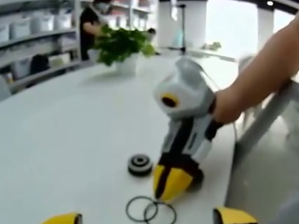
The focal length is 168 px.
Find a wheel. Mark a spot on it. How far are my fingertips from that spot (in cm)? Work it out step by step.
Where the fingertips would meet: pixel (149, 215), depth: about 11.6 cm
Wheel: pixel (140, 164), depth: about 27.0 cm
Ahead = object depth - fingertip depth = 27.0 - 11.6 = 15.4 cm
Right of the fingertips: about -1.1 cm
Down from the fingertips: about -1.4 cm
Total distance = sqrt(ahead^2 + right^2 + down^2) = sqrt(15.4^2 + (-1.1)^2 + (-1.4)^2) = 15.5 cm
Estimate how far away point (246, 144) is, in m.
0.320
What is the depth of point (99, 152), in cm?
33.2
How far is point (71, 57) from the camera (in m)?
2.488
